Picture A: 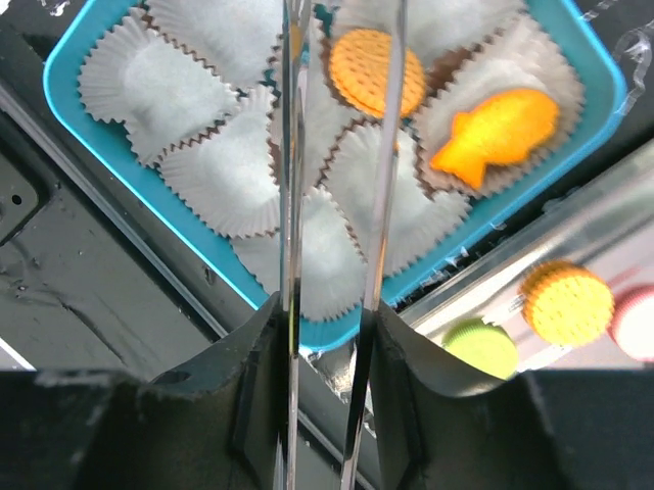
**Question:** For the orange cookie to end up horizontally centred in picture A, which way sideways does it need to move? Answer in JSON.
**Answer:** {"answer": "left"}

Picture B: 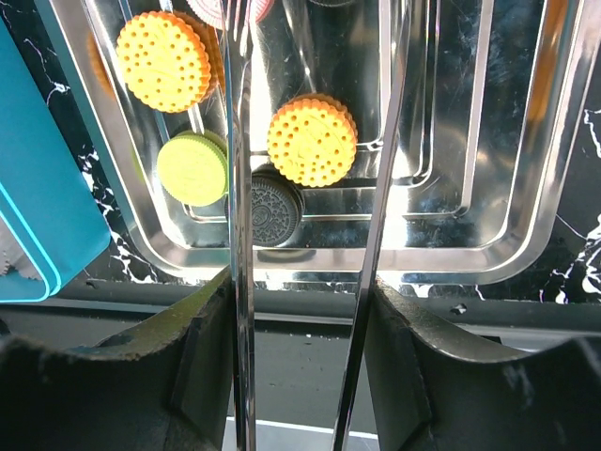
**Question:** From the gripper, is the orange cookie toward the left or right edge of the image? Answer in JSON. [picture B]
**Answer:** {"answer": "left"}

